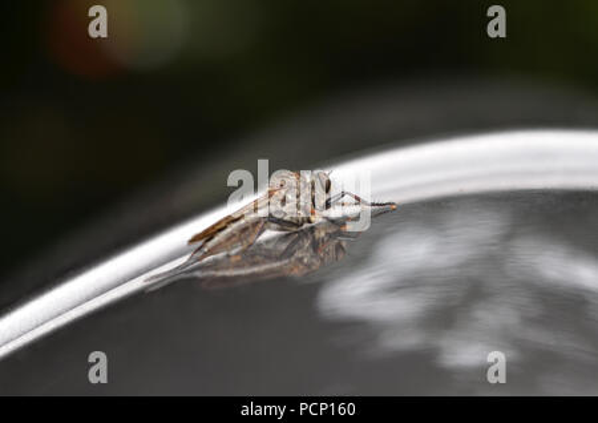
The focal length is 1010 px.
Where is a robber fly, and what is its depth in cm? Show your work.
Position in the image: (271, 216)
Endpoints: (149, 280), (391, 202)
Apparent span = √((391 − 149)² + (280 − 202)²) = 254 px
Real span ≈ 2.5 cm
Distance from the camera = focal length × real span / apparent span = 1010 × 2.5 / 254 = 9.9 cm
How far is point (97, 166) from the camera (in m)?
0.105
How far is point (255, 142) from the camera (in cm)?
11.0
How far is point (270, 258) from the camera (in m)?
0.096
